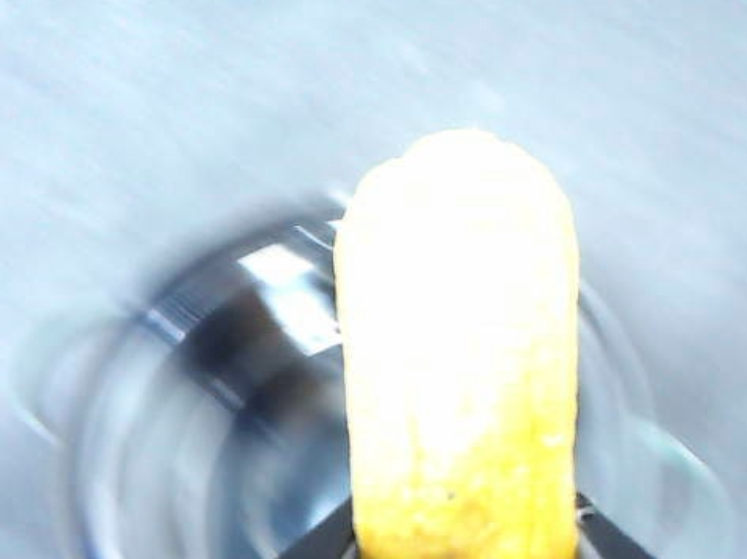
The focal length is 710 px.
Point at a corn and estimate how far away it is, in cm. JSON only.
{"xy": [458, 373], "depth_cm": 10.0}
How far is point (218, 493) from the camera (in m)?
0.365
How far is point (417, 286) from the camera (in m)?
0.102
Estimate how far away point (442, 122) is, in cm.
52.2
